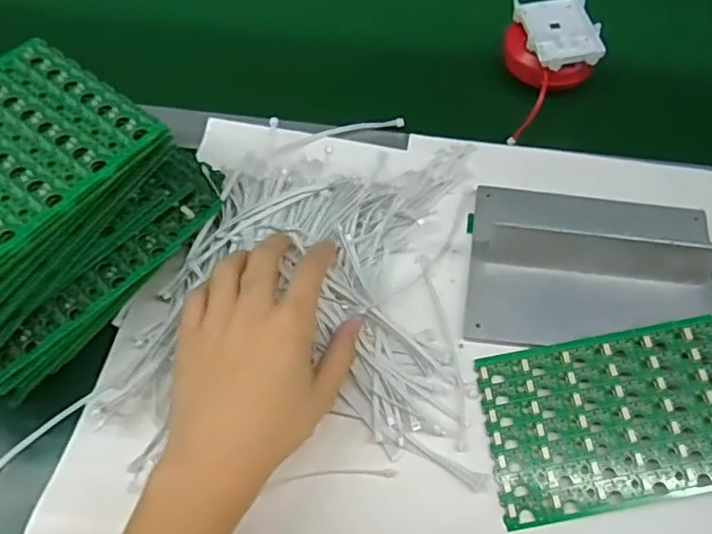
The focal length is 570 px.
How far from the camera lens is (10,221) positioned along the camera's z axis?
14.50 inches

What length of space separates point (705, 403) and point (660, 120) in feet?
2.64

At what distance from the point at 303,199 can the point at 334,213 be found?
0.03m

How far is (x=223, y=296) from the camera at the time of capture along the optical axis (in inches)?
14.72

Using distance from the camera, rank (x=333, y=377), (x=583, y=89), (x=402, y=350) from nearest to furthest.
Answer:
1. (x=333, y=377)
2. (x=402, y=350)
3. (x=583, y=89)

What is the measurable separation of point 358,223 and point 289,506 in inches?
8.55

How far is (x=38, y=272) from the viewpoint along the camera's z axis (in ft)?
1.29

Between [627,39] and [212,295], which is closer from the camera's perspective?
[212,295]

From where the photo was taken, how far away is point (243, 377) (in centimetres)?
33.6

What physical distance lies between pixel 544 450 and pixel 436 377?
9.3cm

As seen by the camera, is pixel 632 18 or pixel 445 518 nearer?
pixel 445 518

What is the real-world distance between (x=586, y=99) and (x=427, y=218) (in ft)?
2.67

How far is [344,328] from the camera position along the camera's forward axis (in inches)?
15.71

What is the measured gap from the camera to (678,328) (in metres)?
0.39

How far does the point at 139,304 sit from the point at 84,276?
0.05 metres

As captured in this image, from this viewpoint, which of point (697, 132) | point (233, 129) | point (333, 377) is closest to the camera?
point (333, 377)

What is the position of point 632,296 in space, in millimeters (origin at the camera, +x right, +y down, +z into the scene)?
(214, 23, 409)

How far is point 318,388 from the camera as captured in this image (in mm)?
359

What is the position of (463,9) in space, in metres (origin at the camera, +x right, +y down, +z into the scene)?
(0.178, -0.409, 0.921)

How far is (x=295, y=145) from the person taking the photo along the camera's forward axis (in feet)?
1.72

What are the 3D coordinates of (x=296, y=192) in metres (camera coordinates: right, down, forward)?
(-0.042, -0.057, 0.469)

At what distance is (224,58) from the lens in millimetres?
1055

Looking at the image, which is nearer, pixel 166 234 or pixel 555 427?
pixel 555 427
